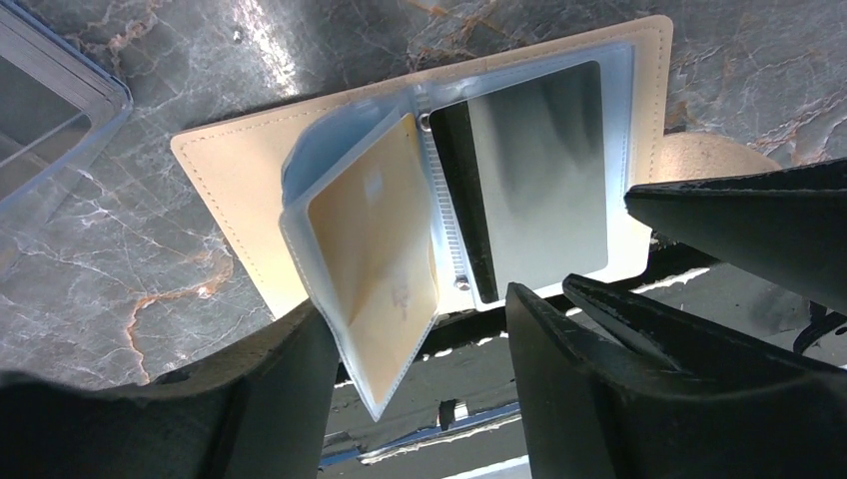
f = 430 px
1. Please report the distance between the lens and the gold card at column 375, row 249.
0.126m
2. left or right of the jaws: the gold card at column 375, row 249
left
